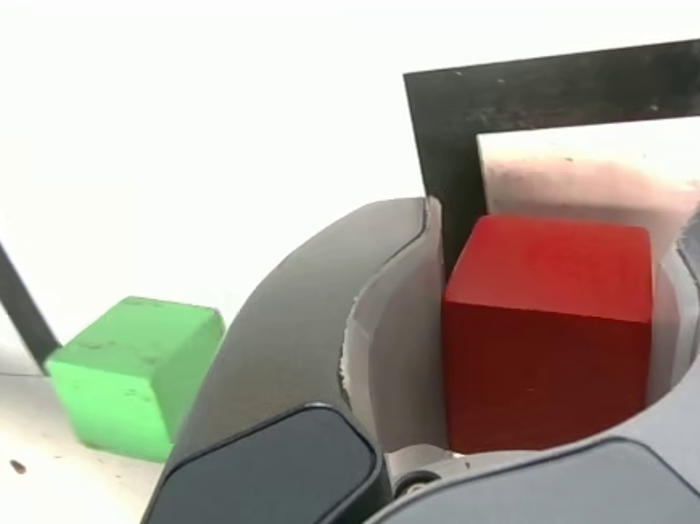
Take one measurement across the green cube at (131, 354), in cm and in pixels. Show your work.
True span ≈ 5.4 cm
Endpoints: (90, 446), (156, 301)
Apparent span = √((156 - 90)² + (446 - 301)²) = 159 px
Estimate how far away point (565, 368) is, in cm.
11.6
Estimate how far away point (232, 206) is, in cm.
19.9
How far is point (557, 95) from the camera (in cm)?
15.6
